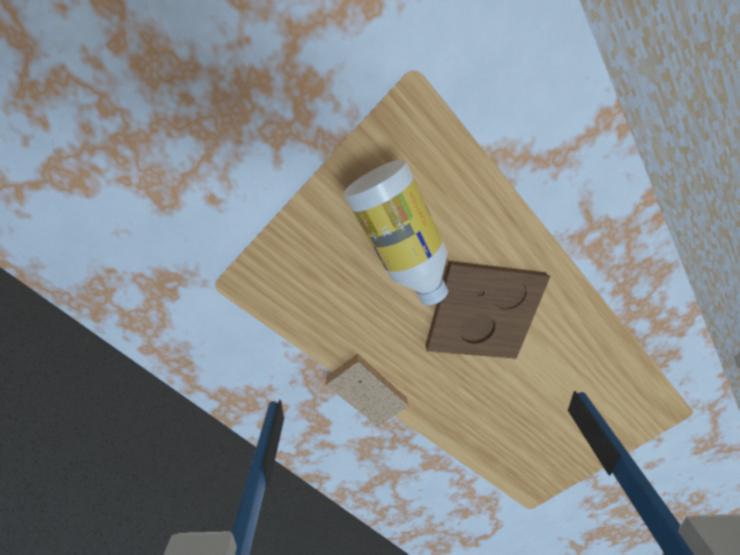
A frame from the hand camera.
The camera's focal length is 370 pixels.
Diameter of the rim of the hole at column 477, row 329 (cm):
4.1 cm
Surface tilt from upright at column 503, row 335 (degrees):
90°
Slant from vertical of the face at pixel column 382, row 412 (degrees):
90°
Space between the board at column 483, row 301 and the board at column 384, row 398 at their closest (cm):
6.7 cm
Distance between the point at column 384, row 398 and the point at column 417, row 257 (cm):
21.5 cm
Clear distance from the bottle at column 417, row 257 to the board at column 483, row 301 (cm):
1.2 cm
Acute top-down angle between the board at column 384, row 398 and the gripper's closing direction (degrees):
51°
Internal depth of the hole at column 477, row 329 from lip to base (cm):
0.7 cm
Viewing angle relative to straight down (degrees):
27°
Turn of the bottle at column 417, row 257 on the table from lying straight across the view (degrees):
63°
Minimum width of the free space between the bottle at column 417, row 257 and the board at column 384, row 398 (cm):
11.0 cm
